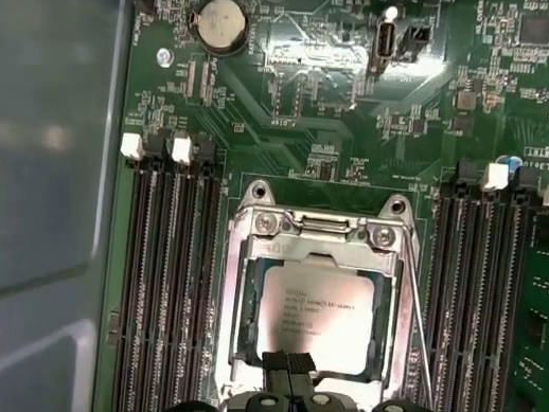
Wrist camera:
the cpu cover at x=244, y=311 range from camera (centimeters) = 17.3
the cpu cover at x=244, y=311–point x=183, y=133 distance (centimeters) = 7.8
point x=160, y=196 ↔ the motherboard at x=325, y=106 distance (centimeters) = 7.7
